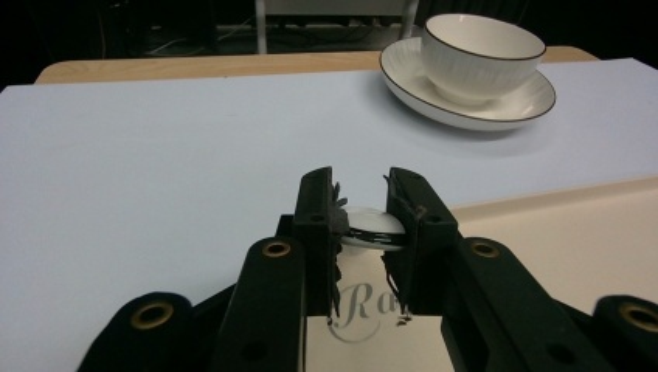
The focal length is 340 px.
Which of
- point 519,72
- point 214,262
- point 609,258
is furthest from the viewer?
point 519,72

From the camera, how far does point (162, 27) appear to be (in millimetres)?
1892

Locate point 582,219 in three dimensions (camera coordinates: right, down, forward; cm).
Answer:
(19.3, 2.5, 25.4)

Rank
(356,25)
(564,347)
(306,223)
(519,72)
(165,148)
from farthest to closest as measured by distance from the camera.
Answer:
(356,25) → (519,72) → (165,148) → (306,223) → (564,347)

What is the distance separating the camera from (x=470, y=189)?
272 mm

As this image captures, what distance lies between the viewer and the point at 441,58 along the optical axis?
1.002 feet

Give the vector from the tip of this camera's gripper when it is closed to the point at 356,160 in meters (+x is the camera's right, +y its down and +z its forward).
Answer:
(0.013, -0.029, 0.171)

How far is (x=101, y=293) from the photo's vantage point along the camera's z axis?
0.185m

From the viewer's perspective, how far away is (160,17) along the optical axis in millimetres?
1856

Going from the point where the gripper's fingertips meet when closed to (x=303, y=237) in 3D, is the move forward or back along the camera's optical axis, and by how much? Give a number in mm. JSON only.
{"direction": "back", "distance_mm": 36}

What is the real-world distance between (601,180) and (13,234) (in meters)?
0.445

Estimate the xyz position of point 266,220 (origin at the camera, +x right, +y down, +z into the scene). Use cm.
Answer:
(-4.3, 2.4, 23.0)

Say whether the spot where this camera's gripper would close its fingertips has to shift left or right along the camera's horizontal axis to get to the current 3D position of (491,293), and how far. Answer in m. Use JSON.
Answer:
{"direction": "right", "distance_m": 0.018}

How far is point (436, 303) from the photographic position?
83 millimetres

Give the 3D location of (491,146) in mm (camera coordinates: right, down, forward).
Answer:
(153, -38, 316)

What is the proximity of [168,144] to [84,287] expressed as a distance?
0.129m

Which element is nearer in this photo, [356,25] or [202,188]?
[202,188]

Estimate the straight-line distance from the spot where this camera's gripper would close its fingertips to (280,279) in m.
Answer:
0.055

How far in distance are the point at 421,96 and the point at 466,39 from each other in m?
0.085

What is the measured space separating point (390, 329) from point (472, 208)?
4.26 inches

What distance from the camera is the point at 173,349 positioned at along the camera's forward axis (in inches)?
2.00

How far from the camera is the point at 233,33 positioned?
6.433 ft

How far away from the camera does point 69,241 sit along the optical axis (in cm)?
20.6

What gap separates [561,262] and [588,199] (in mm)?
80

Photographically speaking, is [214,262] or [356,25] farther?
[356,25]

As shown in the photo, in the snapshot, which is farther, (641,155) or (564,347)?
(641,155)

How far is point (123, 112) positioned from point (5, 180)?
0.102m
